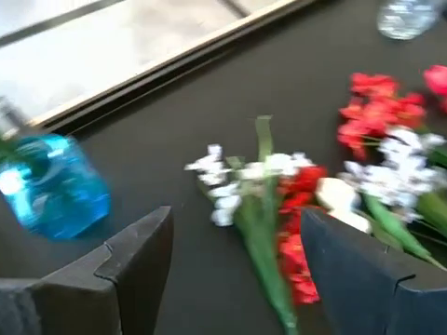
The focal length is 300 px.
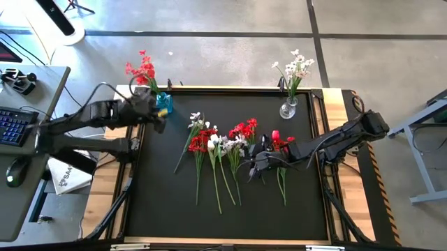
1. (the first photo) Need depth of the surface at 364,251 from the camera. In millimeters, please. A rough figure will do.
72mm
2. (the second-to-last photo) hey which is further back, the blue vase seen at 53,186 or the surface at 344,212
The surface at 344,212
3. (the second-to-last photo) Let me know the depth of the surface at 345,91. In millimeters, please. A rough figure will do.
470mm
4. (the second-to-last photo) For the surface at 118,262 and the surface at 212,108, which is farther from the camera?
The surface at 212,108
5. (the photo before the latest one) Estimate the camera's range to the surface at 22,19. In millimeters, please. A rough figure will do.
1490mm
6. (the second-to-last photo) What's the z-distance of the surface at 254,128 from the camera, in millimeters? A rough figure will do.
412mm
